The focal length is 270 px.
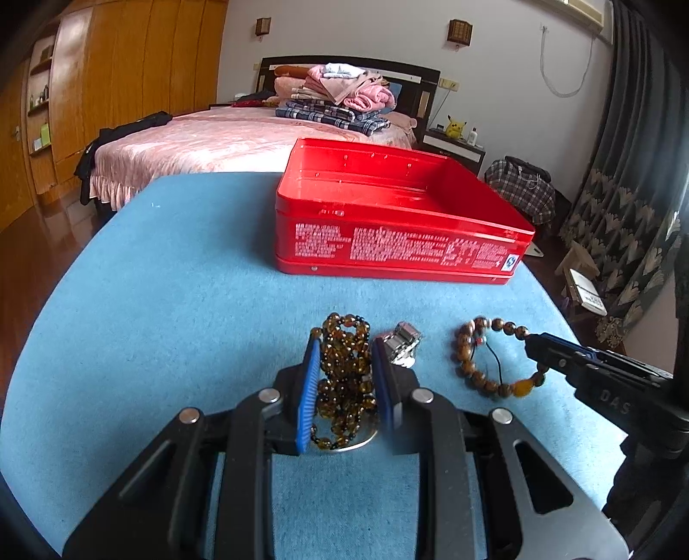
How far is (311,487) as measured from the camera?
10.1cm

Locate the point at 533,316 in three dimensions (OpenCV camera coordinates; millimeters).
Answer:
(190, 34, 220)

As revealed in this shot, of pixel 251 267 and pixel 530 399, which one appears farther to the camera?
pixel 251 267

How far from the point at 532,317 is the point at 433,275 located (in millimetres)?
116

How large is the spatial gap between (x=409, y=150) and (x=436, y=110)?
209.3cm

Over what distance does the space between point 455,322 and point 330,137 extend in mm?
1001

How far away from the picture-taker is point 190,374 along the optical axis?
0.134 metres

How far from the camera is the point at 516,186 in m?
1.660

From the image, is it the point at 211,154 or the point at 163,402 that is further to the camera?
the point at 211,154

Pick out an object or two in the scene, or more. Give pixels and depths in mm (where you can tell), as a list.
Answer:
- open red tin [401, 223]: 192 mm
- brown bead necklace [345, 365]

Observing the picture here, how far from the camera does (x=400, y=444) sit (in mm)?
64

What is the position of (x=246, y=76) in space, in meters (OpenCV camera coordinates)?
(-1.206, -2.492, 2.305)

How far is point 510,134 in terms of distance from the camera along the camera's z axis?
5.489 feet

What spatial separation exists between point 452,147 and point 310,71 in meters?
1.142

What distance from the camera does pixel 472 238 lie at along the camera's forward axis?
0.674 ft

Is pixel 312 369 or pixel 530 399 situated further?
pixel 530 399

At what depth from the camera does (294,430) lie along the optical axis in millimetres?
64

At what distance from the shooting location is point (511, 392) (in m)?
0.143
